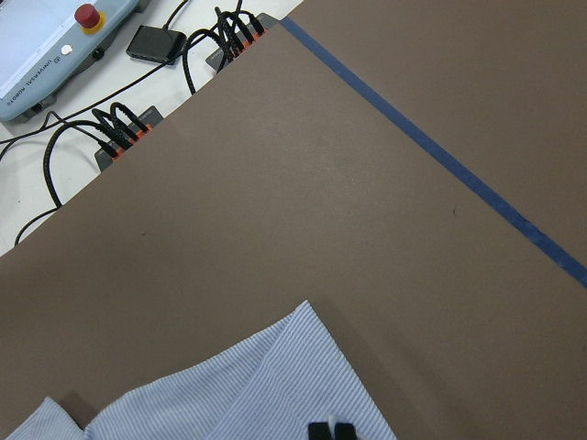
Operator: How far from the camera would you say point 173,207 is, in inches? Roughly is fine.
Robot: 14 inches
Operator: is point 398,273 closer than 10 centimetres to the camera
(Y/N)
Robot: N
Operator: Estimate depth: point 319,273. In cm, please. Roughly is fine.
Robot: 31 centimetres
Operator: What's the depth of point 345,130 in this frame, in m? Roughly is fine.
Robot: 0.34 metres
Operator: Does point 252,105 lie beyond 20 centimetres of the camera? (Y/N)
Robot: Y
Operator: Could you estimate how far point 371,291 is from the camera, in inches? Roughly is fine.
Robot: 12 inches
